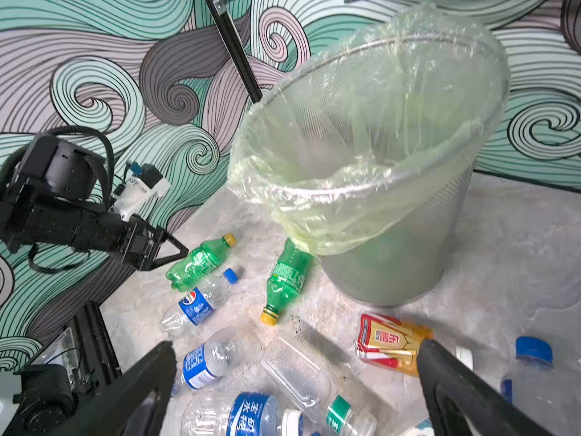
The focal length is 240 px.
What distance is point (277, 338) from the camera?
1.216 feet

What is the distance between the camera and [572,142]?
37.6cm

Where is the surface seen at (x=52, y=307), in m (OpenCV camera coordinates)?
(-0.585, 0.206, 0.617)

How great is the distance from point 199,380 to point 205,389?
49mm

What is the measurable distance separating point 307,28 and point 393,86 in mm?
331

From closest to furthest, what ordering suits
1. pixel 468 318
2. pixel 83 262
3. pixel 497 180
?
pixel 468 318
pixel 497 180
pixel 83 262

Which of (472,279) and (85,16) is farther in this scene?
(85,16)

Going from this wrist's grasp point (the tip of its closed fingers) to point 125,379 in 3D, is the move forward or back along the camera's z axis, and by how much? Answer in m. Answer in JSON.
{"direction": "back", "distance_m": 0.018}

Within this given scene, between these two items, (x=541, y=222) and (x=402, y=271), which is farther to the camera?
(x=541, y=222)

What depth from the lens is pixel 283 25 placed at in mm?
578

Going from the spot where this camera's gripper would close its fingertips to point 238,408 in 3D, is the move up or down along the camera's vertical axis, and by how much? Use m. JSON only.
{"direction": "down", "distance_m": 0.185}

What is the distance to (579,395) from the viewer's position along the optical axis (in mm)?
266

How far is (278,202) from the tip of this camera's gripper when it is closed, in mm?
123

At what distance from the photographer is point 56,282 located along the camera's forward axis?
0.606 meters

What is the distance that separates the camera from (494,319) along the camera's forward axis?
331mm

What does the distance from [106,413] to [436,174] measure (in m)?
0.205

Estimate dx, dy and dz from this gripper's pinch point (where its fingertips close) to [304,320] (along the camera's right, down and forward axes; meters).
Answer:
(0.025, 0.118, 0.334)

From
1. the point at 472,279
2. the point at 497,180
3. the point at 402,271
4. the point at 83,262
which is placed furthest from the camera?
the point at 83,262

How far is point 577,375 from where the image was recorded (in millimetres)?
274

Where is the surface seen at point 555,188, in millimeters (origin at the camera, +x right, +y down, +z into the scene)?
(454, -47, 409)

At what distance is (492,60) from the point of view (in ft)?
0.694

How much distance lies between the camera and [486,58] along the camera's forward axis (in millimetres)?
220

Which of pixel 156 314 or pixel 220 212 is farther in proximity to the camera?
pixel 220 212

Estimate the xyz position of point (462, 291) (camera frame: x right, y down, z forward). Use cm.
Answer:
(26.0, 10.3, 36.5)

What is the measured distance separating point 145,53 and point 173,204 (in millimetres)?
365

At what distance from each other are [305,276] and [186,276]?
0.871 feet

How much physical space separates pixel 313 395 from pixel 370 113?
1.245 ft
